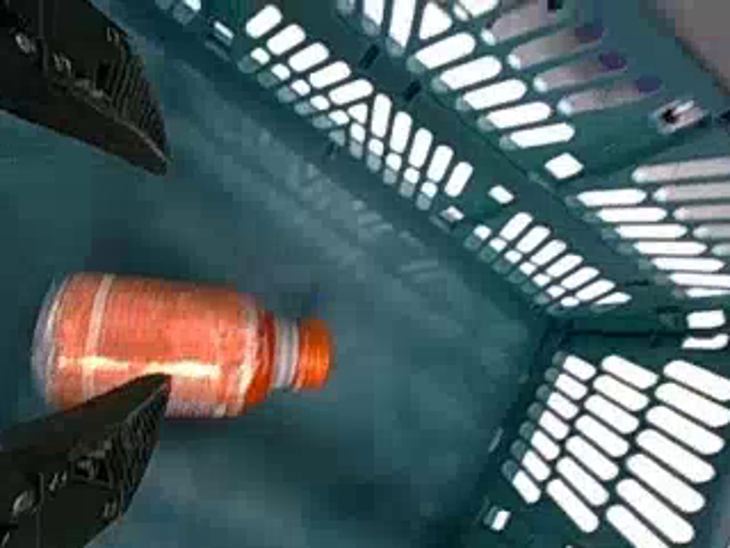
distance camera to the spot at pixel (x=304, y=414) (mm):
306
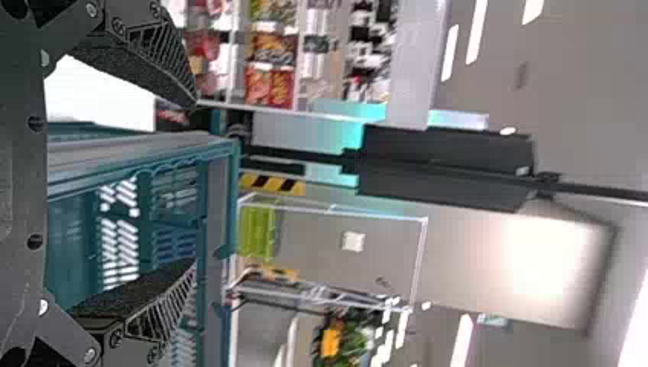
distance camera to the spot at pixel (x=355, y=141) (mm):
2132
